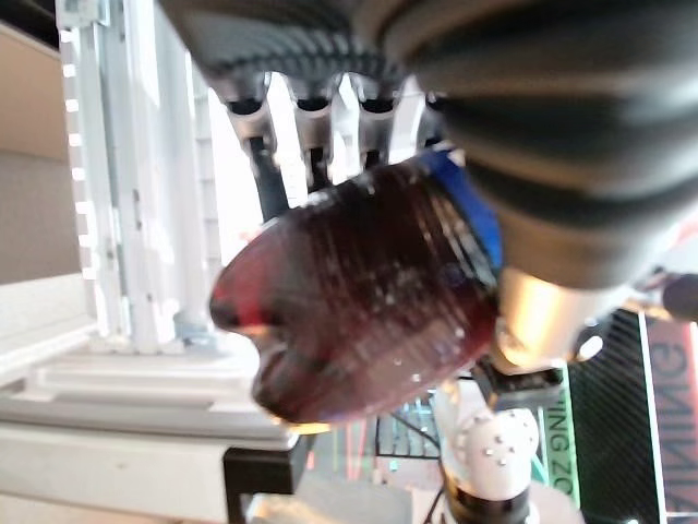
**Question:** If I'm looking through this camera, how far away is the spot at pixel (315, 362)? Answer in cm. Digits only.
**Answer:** 9.5

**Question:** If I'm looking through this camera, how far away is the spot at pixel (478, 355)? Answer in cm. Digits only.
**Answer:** 9.6

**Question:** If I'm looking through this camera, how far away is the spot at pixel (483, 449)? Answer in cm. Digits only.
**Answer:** 23.1

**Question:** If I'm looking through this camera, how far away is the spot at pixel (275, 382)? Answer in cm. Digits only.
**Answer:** 9.9

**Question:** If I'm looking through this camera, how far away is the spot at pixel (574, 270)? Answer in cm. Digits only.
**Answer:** 6.2

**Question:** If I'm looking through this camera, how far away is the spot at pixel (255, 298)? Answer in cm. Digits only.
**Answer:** 10.2

